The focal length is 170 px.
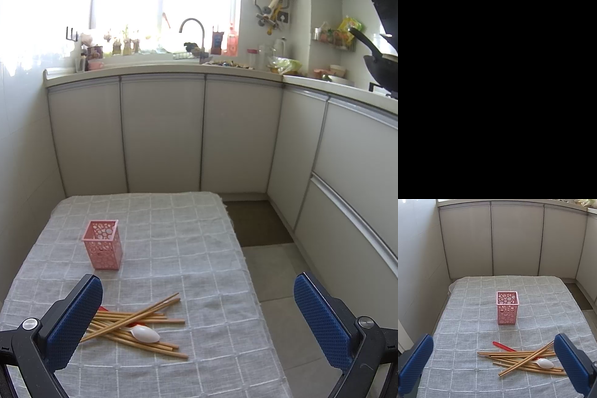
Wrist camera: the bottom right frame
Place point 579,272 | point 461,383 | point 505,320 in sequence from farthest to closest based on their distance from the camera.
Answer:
point 579,272 → point 505,320 → point 461,383

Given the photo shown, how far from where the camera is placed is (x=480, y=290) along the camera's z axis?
0.68 m

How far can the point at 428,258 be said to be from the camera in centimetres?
80.7

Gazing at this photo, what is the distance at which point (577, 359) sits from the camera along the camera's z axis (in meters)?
0.07

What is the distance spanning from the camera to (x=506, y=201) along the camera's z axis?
2.753 feet

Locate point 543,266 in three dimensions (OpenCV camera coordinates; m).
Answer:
(0.390, -0.271, 1.153)

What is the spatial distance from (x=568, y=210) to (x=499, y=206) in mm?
537

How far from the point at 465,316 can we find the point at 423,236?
56.0cm

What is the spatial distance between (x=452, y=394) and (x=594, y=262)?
1.18 meters

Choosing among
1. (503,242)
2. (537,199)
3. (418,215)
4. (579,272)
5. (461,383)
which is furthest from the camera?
(579,272)

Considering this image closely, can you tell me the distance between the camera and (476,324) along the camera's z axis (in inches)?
20.30

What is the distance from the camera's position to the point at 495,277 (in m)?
0.77

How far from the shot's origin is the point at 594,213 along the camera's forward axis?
760mm

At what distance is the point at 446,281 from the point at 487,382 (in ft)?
3.10

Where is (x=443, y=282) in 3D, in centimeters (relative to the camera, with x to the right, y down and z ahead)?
(-41.7, -12.0, 106.8)

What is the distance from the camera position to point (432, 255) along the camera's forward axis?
85.3 cm

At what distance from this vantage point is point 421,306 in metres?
0.74

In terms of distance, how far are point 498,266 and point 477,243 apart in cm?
25.4

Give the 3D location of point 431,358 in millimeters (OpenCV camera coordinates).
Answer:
(-204, 188, 389)

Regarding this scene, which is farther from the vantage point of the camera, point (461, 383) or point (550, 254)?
point (550, 254)

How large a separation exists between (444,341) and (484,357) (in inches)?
5.73

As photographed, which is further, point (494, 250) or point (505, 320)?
point (494, 250)

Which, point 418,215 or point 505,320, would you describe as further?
point 418,215
